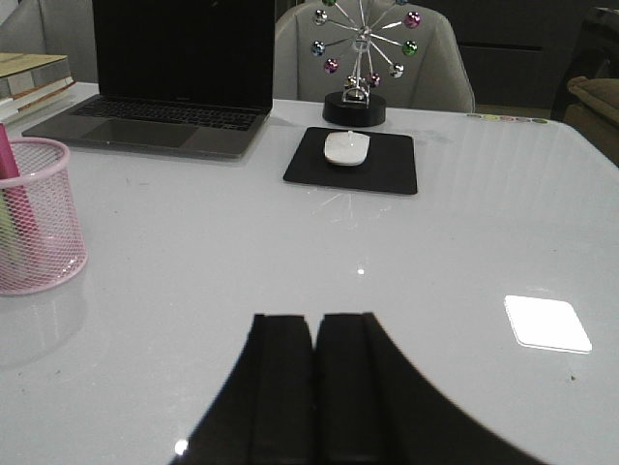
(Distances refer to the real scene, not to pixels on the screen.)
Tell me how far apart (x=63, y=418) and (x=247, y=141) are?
1.448 ft

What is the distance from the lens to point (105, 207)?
0.502 meters

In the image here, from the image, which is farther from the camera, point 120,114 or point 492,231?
point 120,114

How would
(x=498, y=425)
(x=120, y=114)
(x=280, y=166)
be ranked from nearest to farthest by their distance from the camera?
(x=498, y=425), (x=280, y=166), (x=120, y=114)

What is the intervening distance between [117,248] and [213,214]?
103 mm

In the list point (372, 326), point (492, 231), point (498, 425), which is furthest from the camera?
point (492, 231)

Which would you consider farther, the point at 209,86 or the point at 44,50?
the point at 44,50

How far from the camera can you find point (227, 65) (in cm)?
77.6

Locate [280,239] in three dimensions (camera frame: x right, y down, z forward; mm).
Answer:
(-26, 18, 463)

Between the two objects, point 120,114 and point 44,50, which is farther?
point 44,50

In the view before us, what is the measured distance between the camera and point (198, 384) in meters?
0.308

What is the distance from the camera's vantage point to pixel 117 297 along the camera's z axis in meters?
0.378

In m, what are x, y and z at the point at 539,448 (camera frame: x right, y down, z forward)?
(0.136, 0.132, 0.280)

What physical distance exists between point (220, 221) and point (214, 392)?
0.215 metres

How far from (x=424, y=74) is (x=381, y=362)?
95.8 centimetres

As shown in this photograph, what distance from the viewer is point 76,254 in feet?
1.313

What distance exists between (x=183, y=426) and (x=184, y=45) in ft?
2.128

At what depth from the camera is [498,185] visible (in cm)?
59.6

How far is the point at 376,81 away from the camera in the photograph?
78.2 centimetres

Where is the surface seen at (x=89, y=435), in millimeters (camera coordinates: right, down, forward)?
(-124, 122, 274)

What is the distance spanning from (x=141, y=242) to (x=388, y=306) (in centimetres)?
23.4

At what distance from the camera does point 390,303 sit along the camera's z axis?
38.6cm

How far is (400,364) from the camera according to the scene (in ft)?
0.298
